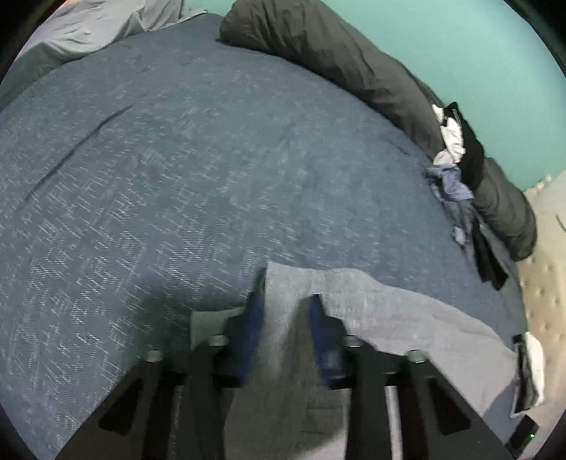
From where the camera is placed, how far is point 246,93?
0.29 metres

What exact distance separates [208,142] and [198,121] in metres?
0.04

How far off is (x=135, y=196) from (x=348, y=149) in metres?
0.31

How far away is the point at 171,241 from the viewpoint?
0.15 m

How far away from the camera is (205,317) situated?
0.13m

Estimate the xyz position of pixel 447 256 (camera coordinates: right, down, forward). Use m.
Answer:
(0.318, 0.031, 0.332)

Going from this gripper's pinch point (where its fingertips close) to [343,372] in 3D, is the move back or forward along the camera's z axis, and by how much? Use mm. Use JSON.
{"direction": "back", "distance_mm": 69}

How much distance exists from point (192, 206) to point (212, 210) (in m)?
0.02

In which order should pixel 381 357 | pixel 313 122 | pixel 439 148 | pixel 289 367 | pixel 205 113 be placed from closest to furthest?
pixel 381 357 → pixel 289 367 → pixel 205 113 → pixel 313 122 → pixel 439 148

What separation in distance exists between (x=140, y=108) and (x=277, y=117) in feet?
0.64

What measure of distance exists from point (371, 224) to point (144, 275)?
0.25m

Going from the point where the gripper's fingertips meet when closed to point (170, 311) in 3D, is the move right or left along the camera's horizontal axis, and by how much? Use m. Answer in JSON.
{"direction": "left", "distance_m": 0.075}

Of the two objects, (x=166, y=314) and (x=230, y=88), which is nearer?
(x=166, y=314)

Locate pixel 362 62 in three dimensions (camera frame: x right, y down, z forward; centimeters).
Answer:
(20.4, -46.0, 39.5)

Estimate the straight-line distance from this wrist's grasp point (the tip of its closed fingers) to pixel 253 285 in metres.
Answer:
0.04

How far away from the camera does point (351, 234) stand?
231 millimetres

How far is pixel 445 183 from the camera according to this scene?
16.30 inches

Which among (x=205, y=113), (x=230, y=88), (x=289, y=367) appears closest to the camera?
(x=289, y=367)

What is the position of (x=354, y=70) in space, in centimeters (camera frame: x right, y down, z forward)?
(18.2, -43.7, 41.1)

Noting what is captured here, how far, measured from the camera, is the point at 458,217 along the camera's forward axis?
40.1 centimetres

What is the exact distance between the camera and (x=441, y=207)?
42.4 cm

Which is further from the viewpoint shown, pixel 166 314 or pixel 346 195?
pixel 346 195

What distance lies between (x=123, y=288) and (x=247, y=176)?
152 millimetres

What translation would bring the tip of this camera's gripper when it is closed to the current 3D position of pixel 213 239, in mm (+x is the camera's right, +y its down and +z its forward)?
(-55, -36, 32)

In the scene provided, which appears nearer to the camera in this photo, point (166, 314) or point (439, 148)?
point (166, 314)

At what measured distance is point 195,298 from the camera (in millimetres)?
137

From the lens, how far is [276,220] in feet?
0.65
